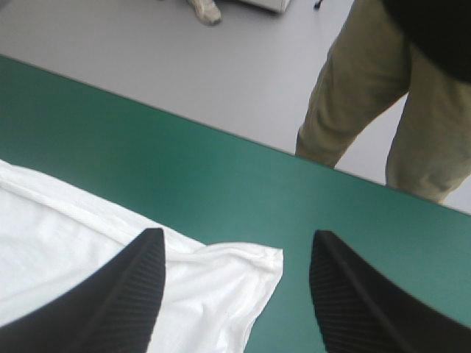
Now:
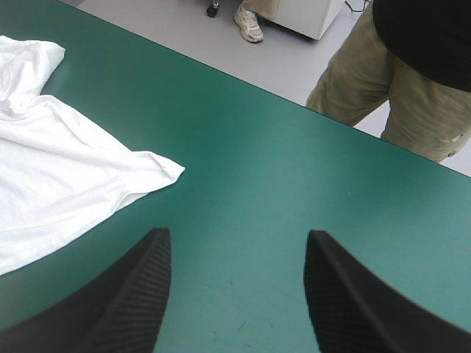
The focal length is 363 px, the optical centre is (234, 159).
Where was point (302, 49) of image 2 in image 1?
[266, 25]
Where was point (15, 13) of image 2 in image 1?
out of view
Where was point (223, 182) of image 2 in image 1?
hidden
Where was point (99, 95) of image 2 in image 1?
out of view
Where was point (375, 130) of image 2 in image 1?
hidden
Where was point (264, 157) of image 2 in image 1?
[196, 222]
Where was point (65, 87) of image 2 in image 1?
out of view
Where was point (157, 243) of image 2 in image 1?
on the gripper
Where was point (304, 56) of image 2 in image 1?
[269, 32]
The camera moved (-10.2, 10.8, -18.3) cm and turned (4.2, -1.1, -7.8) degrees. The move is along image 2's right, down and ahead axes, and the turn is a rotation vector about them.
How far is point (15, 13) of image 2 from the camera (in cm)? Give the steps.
Same point in image 1: out of view, so can't triangulate
Depth ≈ 80.4 cm
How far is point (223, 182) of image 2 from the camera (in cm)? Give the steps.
Same point in image 1: hidden, so can't triangulate
Depth ≈ 59.3 cm
